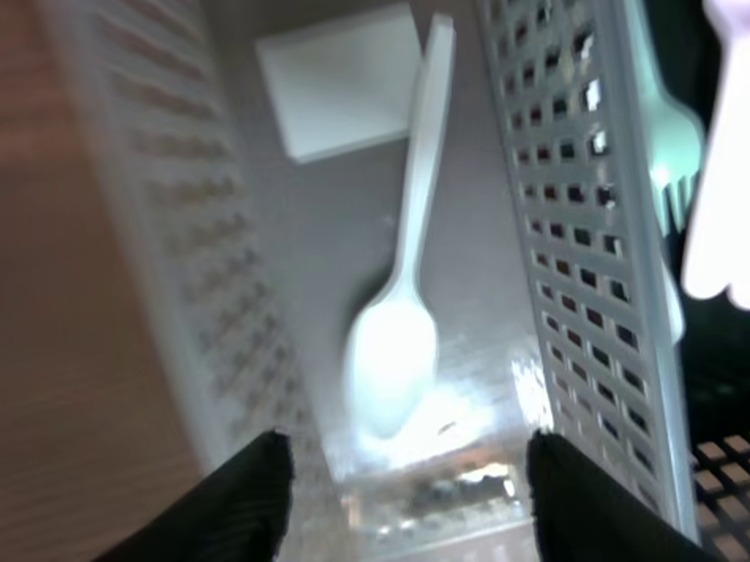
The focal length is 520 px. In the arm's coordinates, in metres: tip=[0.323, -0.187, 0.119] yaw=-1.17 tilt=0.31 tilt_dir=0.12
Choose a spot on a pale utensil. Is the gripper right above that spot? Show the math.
Pale utensil: pixel (392, 338)
Spot straight below the gripper: (378, 310)
Offset right in the image ≈ 0.006 m
Offset up in the image ≈ -0.012 m
Image right, in the arm's axes = (cos(yaw), sin(yaw)) = (cos(-1.17), sin(-1.17)) = (0.390, -0.921)
Image up, in the arm's axes = (-sin(yaw), cos(yaw)) = (0.921, 0.390)
Move = offset right · image right + offset up · image up = 0.006 · (0.390, -0.921) + (-0.012) · (0.921, 0.390) = (-0.009, -0.010) m
Goal = tip + move = (0.323, -0.187) + (-0.009, -0.010) = (0.314, -0.197) m
Length of the move = √((-0.009)² + (-0.010)²) = 0.013 m
Lined up (within 0.02 m)? 0.013 < 0.02, so yes
